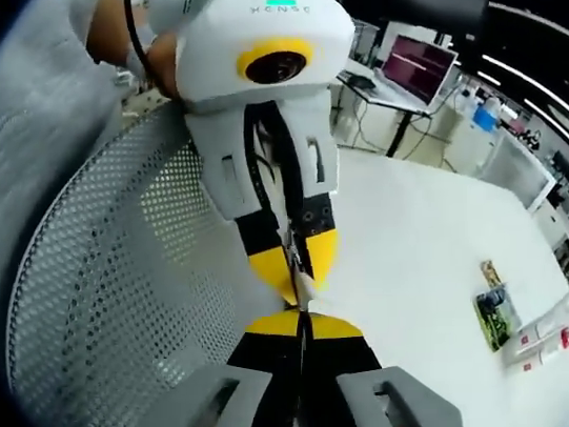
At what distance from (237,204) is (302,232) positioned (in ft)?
0.13

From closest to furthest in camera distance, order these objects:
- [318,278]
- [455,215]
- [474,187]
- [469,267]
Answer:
[318,278] → [469,267] → [455,215] → [474,187]

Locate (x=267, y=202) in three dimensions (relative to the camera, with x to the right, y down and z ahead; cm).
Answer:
(-0.9, -0.6, 12.4)

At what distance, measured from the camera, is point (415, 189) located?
451 millimetres

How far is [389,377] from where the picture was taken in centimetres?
4.7

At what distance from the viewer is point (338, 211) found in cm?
36.1

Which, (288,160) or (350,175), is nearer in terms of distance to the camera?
(288,160)

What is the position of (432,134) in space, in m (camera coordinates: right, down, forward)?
(2.391, -1.297, 2.867)

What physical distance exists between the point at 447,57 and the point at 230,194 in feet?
2.52

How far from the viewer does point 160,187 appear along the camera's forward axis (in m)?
0.11

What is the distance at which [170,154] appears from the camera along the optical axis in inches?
4.68

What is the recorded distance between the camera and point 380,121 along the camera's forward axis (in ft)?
5.80

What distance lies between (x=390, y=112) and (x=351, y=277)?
76.56 inches

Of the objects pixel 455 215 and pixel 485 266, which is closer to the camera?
pixel 485 266

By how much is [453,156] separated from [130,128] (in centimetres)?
319.0

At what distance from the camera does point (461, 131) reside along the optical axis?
203.9 centimetres

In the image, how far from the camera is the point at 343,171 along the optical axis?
1.458 ft
